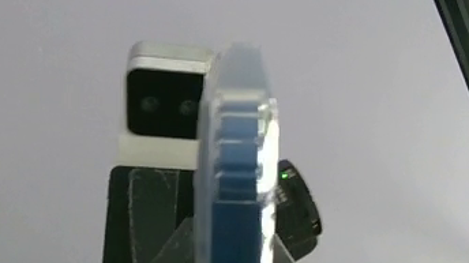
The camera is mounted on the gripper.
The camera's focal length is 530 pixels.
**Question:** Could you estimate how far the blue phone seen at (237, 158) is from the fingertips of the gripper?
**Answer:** 6.7cm

